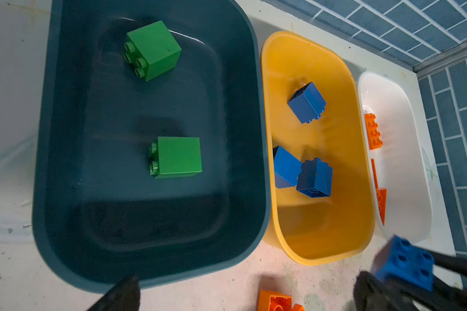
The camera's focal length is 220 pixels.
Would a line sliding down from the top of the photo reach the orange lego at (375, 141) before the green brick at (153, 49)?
no
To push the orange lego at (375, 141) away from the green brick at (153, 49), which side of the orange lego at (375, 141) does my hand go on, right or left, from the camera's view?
left
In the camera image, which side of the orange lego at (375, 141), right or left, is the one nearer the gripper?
left
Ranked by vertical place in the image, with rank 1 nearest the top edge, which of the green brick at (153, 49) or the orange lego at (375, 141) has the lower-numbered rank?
the green brick
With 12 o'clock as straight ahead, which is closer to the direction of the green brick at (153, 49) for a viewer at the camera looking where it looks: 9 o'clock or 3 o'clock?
9 o'clock
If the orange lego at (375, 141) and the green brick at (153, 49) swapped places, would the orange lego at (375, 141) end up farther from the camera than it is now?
no
